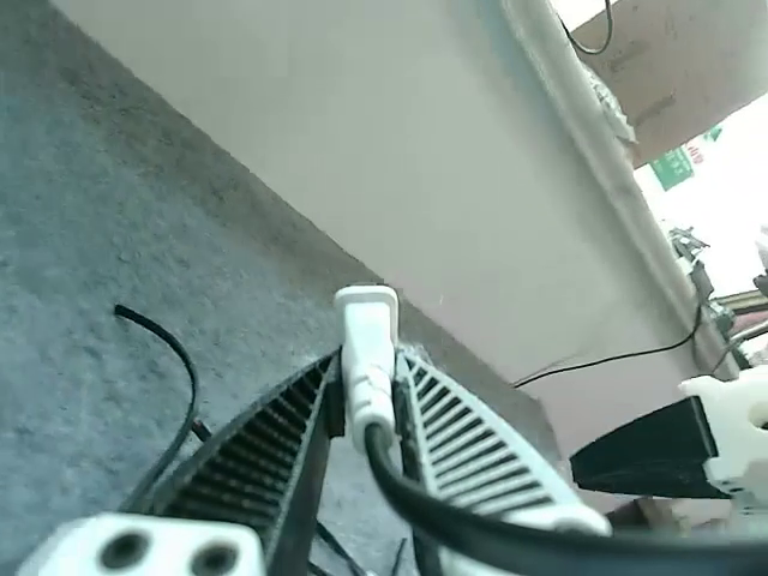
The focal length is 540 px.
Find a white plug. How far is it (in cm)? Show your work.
Location: (366, 317)
Endpoints: (342, 371), (393, 367)
Size in pixels = √((393 - 342)² + (371 - 367)²) = 51 px
Actual size ≈ 1.2 cm
Depth = focal length · actual size / size in pixels = 540 · 1.2 / 51 = 12.7 cm
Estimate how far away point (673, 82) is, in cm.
48.0
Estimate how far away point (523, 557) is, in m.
0.068
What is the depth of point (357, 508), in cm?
35.3
